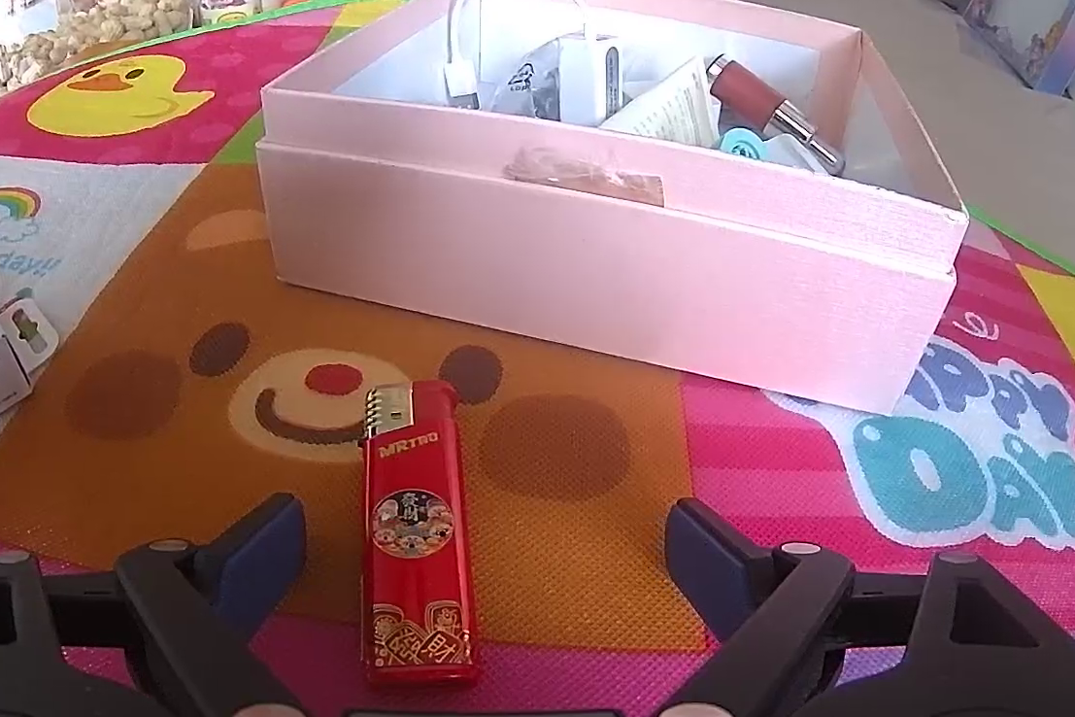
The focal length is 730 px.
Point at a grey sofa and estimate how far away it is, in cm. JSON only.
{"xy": [1057, 112], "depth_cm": 66.9}
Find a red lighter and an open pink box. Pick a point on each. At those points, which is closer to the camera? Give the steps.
Red lighter: pixel (418, 539), depth ≈ 15.0 cm
Open pink box: pixel (600, 267), depth ≈ 19.2 cm
Depths: 15.0 < 19.2
Closer: red lighter
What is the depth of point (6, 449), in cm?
17.6
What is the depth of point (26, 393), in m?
0.19
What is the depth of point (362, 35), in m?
0.24
